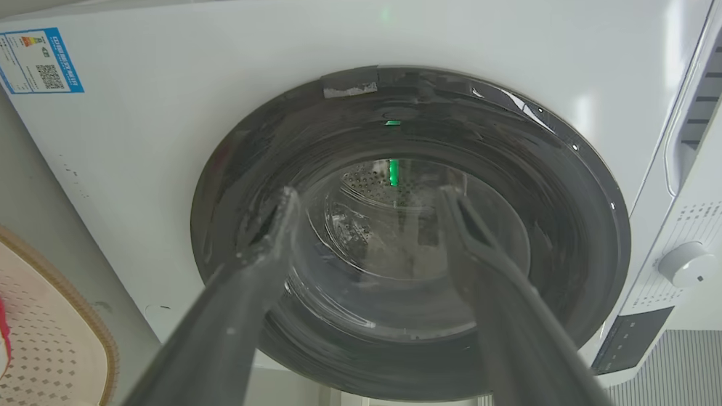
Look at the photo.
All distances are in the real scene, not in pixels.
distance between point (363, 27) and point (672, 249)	44.1 centimeters
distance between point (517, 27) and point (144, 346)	75.9 centimeters
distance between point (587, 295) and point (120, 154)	56.1 centimeters
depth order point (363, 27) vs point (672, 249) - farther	point (672, 249)
